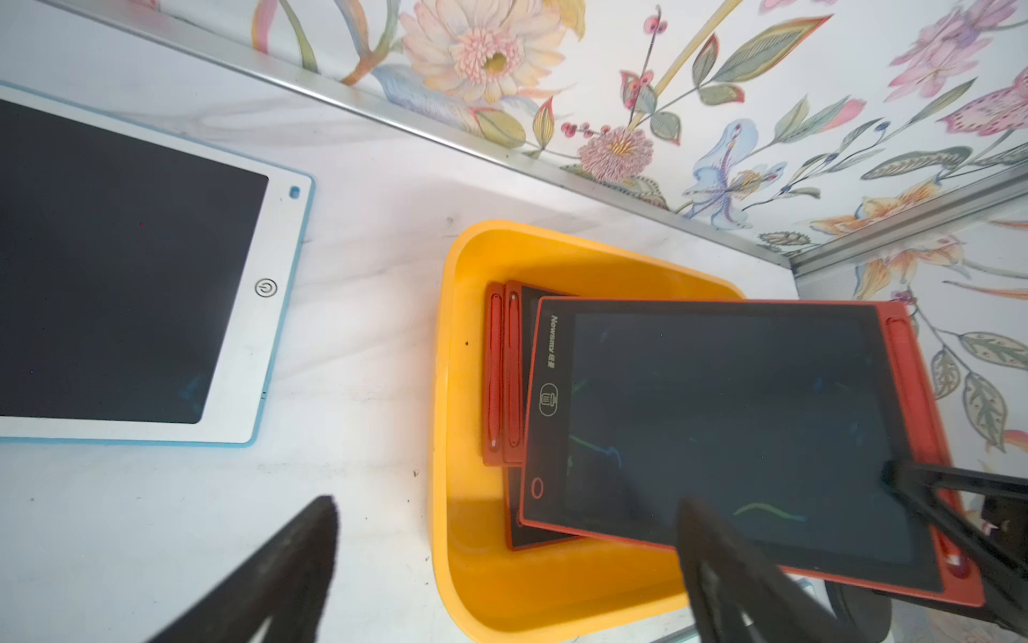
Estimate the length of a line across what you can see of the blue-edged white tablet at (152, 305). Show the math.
True size: about 19.0 cm
Edges: (149, 440), (156, 131)
Apparent size = sqrt((156 - 149)^2 + (440 - 131)^2) = 309 px
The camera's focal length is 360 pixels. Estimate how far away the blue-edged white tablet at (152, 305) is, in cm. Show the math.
Depth = focal length * true size / apparent size = 360 * 19.0 / 309 = 22.1 cm
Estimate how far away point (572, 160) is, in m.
0.44
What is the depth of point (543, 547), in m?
0.27
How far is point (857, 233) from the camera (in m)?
0.58
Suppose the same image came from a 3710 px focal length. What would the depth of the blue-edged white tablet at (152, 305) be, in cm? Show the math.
Depth = focal length * true size / apparent size = 3710 * 19.0 / 309 = 228.1 cm
